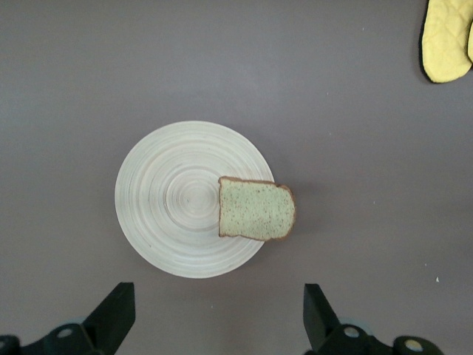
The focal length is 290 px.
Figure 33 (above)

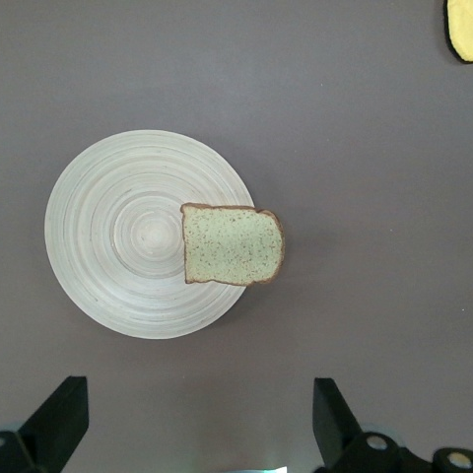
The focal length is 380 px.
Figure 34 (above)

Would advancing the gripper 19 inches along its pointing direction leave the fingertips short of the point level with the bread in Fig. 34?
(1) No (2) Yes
1
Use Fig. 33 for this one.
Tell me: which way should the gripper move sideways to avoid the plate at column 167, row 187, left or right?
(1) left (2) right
2
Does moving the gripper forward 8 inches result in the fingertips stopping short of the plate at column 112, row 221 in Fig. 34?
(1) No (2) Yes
2
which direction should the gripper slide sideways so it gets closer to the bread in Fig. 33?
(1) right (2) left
1
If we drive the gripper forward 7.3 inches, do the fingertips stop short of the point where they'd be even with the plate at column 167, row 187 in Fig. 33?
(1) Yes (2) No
1
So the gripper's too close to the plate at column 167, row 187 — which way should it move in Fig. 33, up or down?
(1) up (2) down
2
